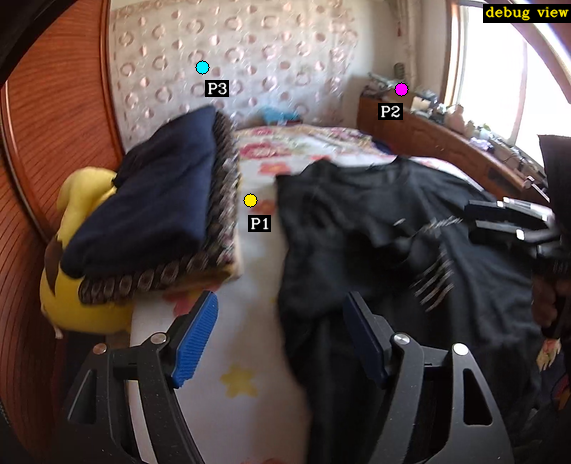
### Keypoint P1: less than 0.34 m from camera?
yes

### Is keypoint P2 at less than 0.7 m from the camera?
no

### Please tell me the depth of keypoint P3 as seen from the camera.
1.30 m

